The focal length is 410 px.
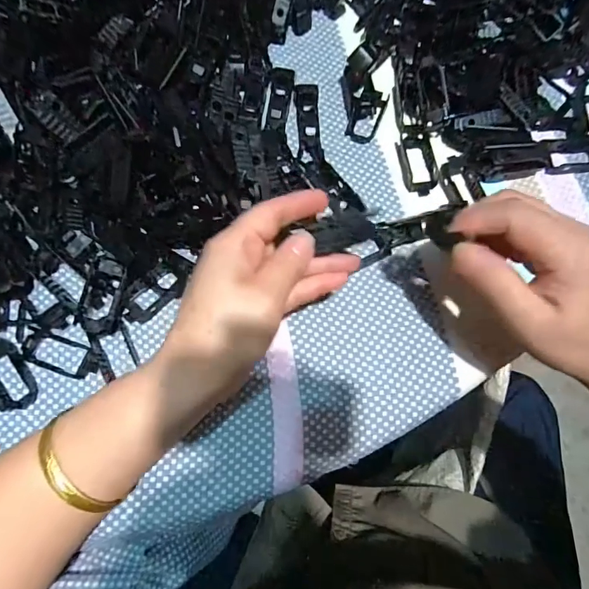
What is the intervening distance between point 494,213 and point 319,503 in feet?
1.267

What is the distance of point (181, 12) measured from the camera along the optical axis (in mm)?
322

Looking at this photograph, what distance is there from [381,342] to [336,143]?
0.163 metres

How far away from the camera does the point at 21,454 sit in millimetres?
213

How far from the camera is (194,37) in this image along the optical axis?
32.4 cm

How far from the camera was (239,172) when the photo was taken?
287mm

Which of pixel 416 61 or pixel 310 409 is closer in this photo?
pixel 310 409

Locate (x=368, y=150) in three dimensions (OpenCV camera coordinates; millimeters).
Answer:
(59, -112, 333)

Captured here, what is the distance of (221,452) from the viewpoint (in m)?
0.257

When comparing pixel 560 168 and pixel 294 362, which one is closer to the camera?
pixel 294 362

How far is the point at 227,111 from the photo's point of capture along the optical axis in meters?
0.321

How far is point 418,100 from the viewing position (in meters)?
0.335

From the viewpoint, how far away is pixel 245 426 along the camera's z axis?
0.862ft

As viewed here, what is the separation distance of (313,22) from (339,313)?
0.262m

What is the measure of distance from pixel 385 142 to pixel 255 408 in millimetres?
227

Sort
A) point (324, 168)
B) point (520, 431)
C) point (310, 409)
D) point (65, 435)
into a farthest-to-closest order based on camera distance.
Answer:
point (520, 431)
point (324, 168)
point (310, 409)
point (65, 435)

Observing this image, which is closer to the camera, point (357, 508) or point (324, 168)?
point (324, 168)

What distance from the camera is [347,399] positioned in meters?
0.266

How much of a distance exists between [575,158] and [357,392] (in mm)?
257

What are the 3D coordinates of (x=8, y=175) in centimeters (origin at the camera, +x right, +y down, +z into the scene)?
(-19.0, -7.8, 29.4)

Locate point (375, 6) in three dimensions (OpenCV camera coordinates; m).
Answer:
(0.070, -0.245, 0.368)

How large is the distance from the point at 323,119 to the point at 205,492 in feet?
0.944

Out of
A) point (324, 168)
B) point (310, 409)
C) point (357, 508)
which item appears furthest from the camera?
point (357, 508)
